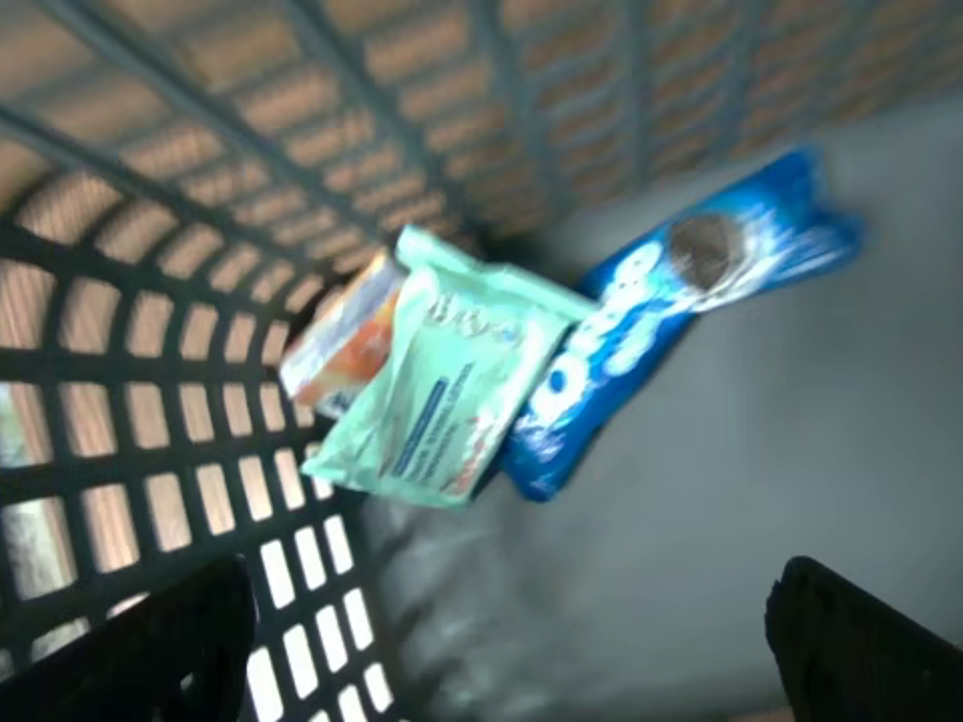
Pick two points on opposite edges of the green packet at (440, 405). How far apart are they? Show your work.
Physical size ≈ 10.8 cm
Edge pixels: (402, 498), (500, 265)
Size in the image = √((500 − 402)² + (498 − 265)²) = 253 px
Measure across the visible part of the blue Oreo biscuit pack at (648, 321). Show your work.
Physical size ≈ 17.4 cm
Edge pixels: (507, 435), (822, 183)
Size in the image = √((822 − 507)² + (435 − 183)²) = 403 px
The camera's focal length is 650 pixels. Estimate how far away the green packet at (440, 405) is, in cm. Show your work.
Depth = focal length × physical size ÷ size in the image = 650 × 10.8 ÷ 253 = 27.7 cm
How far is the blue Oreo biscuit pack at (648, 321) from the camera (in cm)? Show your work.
Depth = focal length × physical size ÷ size in the image = 650 × 17.4 ÷ 403 = 28.1 cm
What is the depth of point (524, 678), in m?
0.300
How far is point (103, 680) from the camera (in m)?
0.063
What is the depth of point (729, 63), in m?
0.211
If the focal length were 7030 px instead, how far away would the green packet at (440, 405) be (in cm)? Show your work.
Depth = focal length × physical size ÷ size in the image = 7030 × 10.8 ÷ 253 = 300.1 cm
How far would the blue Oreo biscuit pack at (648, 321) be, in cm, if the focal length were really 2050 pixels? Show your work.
Depth = focal length × physical size ÷ size in the image = 2050 × 17.4 ÷ 403 = 88.5 cm
